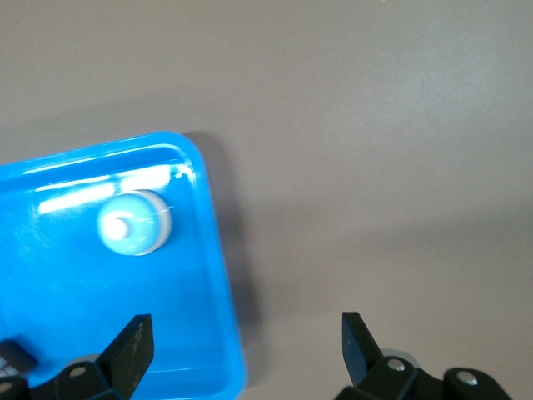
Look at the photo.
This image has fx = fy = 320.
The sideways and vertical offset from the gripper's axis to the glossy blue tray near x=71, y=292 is 7.8 in to the left and 2.3 in down.
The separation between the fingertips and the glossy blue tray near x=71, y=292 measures 10.7 in.
